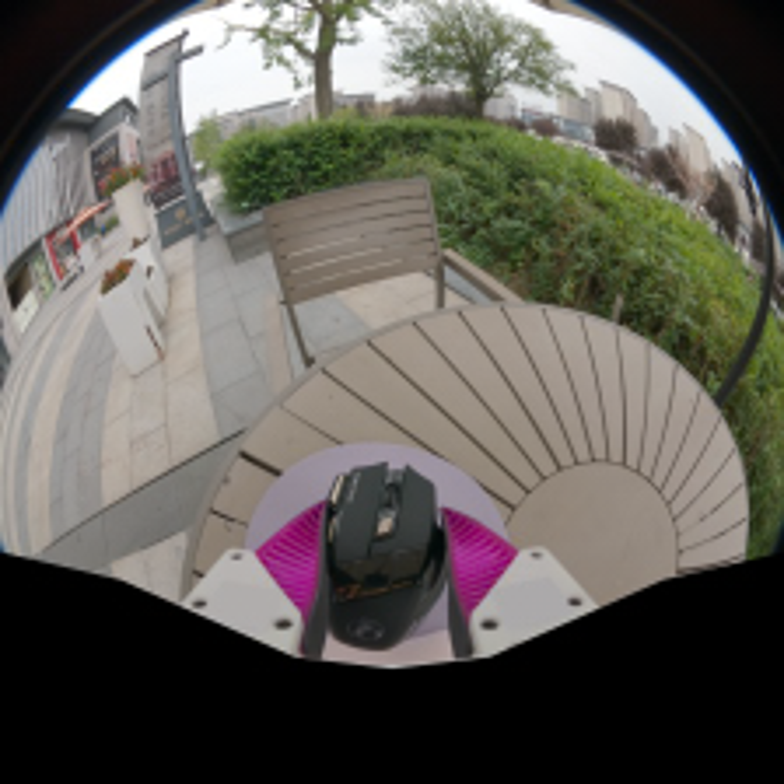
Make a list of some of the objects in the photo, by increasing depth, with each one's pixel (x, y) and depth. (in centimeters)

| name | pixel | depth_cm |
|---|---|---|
| round purple mouse pad | [306, 481] | 27.7 |
| brown slatted chair | [320, 243] | 74.5 |
| white planter | [155, 278] | 187.9 |

